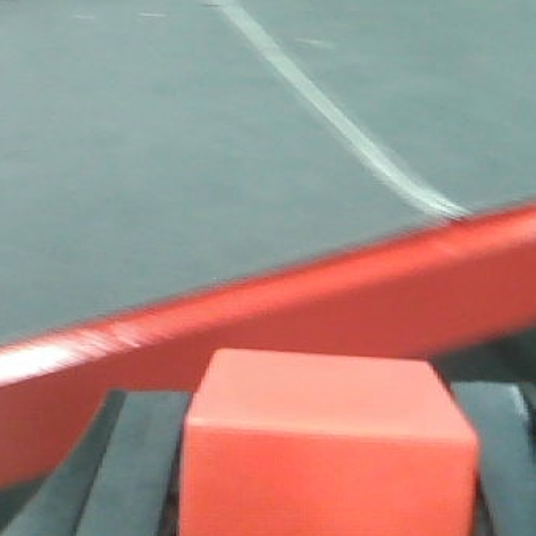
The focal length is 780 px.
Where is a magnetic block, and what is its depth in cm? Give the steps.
Pixel: (325, 490)
Opposite edges: (181, 490), (474, 500)
Span in the image = √((474 − 181)² + (500 − 490)²) = 293 px
True span ≈ 3.2 cm
Depth = focal length × true span ÷ span in the image = 780 × 3.2 ÷ 293 = 8.5 cm
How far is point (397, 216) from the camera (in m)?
0.63
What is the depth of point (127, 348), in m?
0.49
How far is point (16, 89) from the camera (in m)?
0.91
